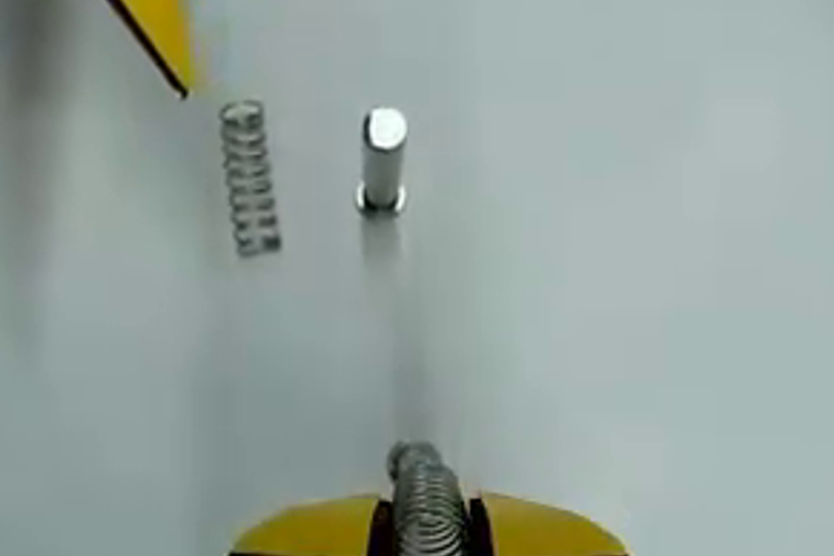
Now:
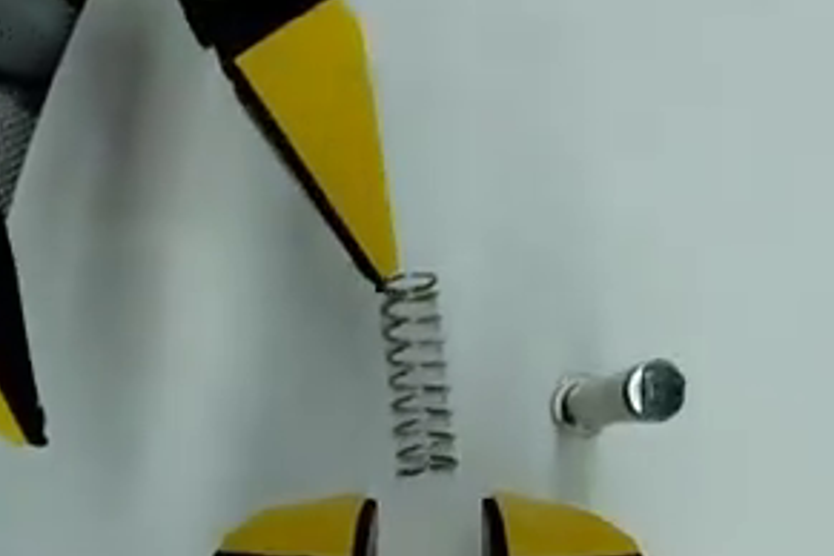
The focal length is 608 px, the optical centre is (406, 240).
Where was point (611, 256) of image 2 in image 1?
[397, 89]
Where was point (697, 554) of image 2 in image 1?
[491, 318]
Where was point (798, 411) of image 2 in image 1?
[573, 202]
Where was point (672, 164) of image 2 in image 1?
[450, 22]
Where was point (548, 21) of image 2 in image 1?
out of view
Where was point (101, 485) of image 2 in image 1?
[22, 307]
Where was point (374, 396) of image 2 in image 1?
[217, 205]
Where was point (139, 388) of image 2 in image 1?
[48, 226]
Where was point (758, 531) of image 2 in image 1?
[546, 301]
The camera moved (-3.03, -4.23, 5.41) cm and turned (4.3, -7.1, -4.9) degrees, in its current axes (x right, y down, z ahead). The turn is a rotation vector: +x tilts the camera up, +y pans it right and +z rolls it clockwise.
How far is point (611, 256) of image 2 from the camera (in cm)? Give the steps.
Match in image 1: (397, 89)
Lens distortion: too large to triangulate
Estimated depth ≈ 16.6 cm
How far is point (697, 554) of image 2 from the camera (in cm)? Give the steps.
Match in image 1: (491, 318)
Lens distortion: too large to triangulate
Estimated depth ≈ 13.6 cm
